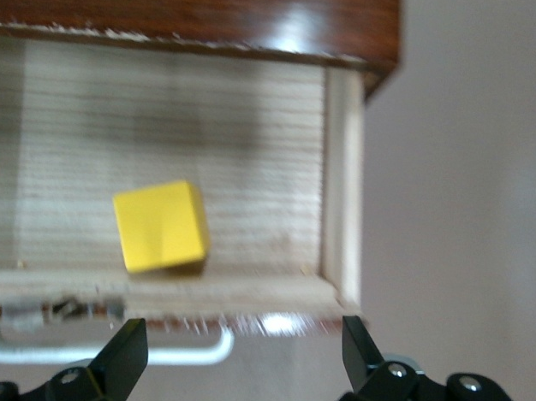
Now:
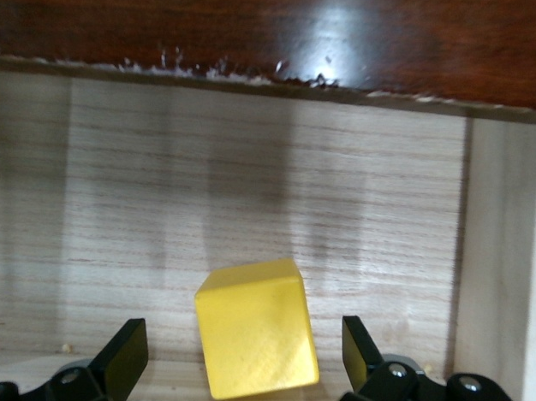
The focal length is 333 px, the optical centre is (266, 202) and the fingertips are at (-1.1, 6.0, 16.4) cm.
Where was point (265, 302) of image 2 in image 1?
[163, 200]
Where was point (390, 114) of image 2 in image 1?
[268, 81]
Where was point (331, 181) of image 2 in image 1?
[226, 130]
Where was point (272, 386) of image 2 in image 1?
[168, 257]
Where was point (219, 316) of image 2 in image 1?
[131, 211]
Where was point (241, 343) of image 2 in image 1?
[146, 228]
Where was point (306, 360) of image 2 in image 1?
[193, 239]
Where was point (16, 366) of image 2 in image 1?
out of view
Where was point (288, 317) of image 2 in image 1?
[180, 210]
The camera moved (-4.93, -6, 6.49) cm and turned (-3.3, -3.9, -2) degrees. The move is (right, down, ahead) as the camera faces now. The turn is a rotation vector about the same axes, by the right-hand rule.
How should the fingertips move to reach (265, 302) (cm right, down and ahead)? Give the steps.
Match in image 1: (163, 200)
Lens distortion: small
With the camera's turn undone = (163, 200) rotated by (3.3, 3.9, 2) degrees = (188, 178)
Disparity in y = 178 − 302 = -124 px
Pixels from centre = 178 − 202 = -24 px
Depth = (focal length × move down − pixels from centre × move ahead) / disparity = (333 × (-6) − (-24) × 6.49) / (-124) = (-1998 − (-155.76)) / (-124) = -1842.24 / (-124) = 14.9 cm
Right of the camera = (x − centre x) × depth / focal length = (265 − 266) × 14.9 / 333 = 0.0 cm
Down from the camera = (y − centre y) × depth / focal length = (302 − 202) × 14.9 / 333 = 4.5 cm
From the fingertips = (right, down, depth) − fingertips = (0.0, 4.5, 14.9) − (-1.1, 6.0, 16.4) = (1.1, -1.5, -1.5) cm
Would the fingertips close on that exact spot? maybe
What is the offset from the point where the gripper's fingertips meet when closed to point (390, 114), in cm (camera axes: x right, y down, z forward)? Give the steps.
Match in image 1: (268, 81)
Lens distortion: small
With the camera's turn undone = (268, 81) rotated by (3.3, 3.9, 2) degrees = (296, 59)
Disparity in x = 296 − 390 = -94 px
Pixels from centre = 296 − 266 = 30 px
Depth = (focal length × move right − pixels from centre × move ahead) / disparity = (333 × (-4.93) − 30 × 6.49) / (-94) = (-1641.69 − 194.7) / (-94) = -1836.39 / (-94) = 19.5 cm
Right of the camera = (x − centre x) × depth / focal length = (390 − 266) × 19.5 / 333 = 7.3 cm
Down from the camera = (y − centre y) × depth / focal length = (114 − 202) × 19.5 / 333 = -5.2 cm
From the fingertips = (right, down, depth) − fingertips = (7.3, -5.2, 19.5) − (-1.1, 6.0, 16.4) = (8.4, -11.2, 3.1) cm
Would the fingertips close on that exact spot? no
